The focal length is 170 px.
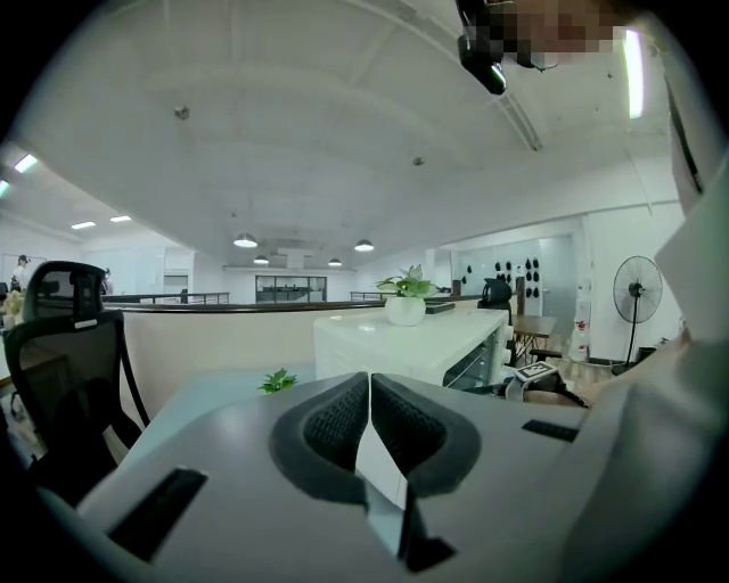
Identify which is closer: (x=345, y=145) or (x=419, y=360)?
(x=419, y=360)

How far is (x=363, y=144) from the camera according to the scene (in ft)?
8.109

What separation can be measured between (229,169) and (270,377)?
408.2cm

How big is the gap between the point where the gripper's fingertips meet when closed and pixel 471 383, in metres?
0.442

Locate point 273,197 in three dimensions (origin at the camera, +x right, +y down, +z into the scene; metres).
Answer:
(-2.303, -2.250, 3.653)

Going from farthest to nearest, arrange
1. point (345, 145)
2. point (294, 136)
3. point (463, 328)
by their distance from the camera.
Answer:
point (345, 145)
point (294, 136)
point (463, 328)

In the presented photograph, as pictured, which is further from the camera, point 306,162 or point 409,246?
point 409,246

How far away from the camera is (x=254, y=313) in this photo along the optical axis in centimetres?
64.5

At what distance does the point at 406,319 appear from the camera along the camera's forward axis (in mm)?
244

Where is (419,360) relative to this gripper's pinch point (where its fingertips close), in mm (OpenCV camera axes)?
(39, 11, 33)

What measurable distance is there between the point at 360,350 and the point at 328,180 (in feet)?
13.484

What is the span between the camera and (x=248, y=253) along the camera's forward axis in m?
5.778

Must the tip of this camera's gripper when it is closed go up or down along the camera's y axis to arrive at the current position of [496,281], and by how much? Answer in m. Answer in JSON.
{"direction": "up", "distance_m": 0.100}

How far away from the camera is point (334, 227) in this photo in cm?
550.4

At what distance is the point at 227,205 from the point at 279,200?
1.441m

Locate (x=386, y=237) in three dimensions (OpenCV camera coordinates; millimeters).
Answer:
(625, -1656, 5410)

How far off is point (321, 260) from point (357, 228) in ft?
6.027

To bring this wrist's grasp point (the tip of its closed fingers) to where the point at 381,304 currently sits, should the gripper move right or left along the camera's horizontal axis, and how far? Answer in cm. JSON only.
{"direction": "right", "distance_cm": 6.7}

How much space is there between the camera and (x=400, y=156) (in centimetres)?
275.9

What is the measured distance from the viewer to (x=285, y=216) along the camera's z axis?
458.1cm

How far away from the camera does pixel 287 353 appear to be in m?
0.702

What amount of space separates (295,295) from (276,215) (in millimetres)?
3068

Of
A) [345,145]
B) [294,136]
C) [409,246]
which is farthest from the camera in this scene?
[409,246]

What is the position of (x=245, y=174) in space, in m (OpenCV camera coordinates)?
(-2.500, -2.340, 2.708)

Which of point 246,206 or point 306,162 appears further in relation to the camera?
point 246,206

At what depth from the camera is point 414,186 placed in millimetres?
3654

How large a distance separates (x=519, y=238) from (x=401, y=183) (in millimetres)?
3385
